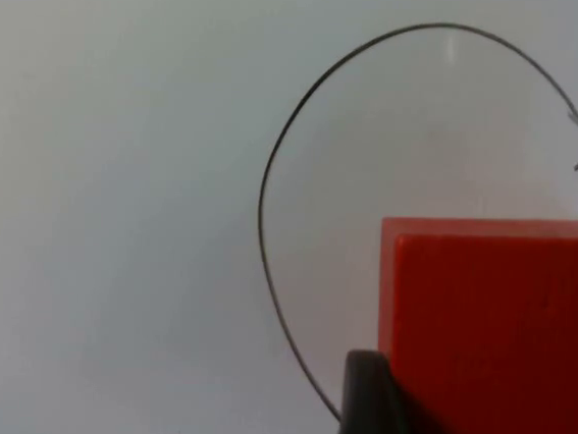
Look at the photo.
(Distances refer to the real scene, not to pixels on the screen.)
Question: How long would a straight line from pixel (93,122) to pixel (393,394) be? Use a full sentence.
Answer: A string stretched from pixel (93,122) to pixel (393,394) would measure 108 millimeters.

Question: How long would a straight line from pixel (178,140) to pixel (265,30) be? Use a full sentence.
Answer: A string stretched from pixel (178,140) to pixel (265,30) would measure 35 millimeters.

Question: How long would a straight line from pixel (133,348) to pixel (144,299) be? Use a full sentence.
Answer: A string stretched from pixel (133,348) to pixel (144,299) would measure 14 millimeters.

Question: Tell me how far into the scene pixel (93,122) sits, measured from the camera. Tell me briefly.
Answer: Measured from the camera, pixel (93,122) is 164 millimeters away.

